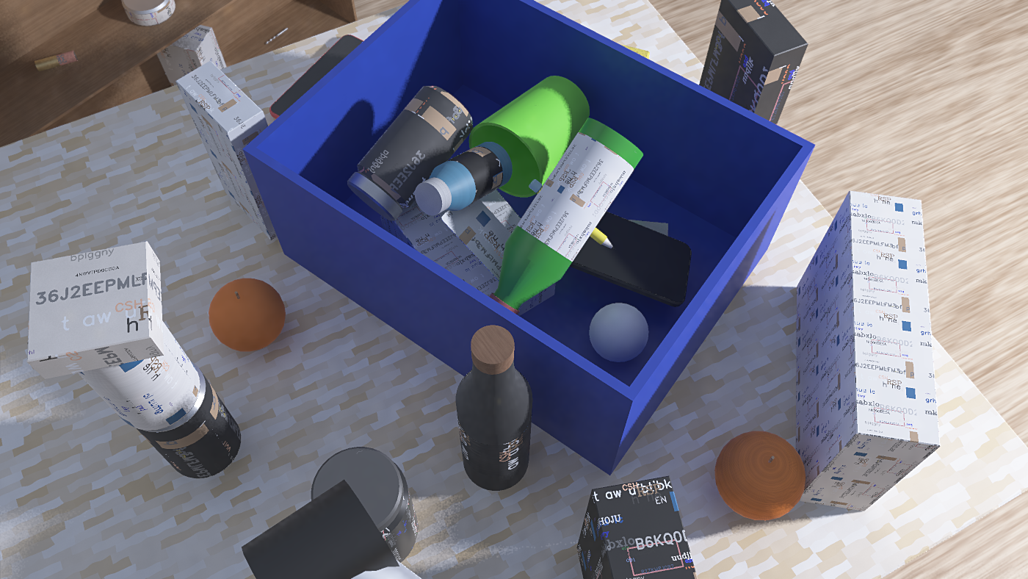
Question: Give me the depth of the jar @ (x=410, y=151). Use a full sentence.
Answer: The camera is separated from the jar @ (x=410, y=151) by 83.1 cm.

Question: Checking: how far is the surface at (x=972, y=384) from my camera right now? Use a full sentence.
Answer: Relative to the camera, the surface at (x=972, y=384) sits at a depth of 86.4 cm.

Question: How much distance lies between the ball @ (x=618, y=332) and the box @ (x=95, y=310), point to point? Use a full sentence.
Answer: Taking depth into account, the ball @ (x=618, y=332) and the box @ (x=95, y=310) are 43.9 cm apart.

Question: How far does the surface at (x=99, y=558) sit from the surface at (x=855, y=286)? Use a full sentence.
Answer: The 3D distance between the surface at (x=855, y=286) and the surface at (x=99, y=558) comes to 67.4 cm.

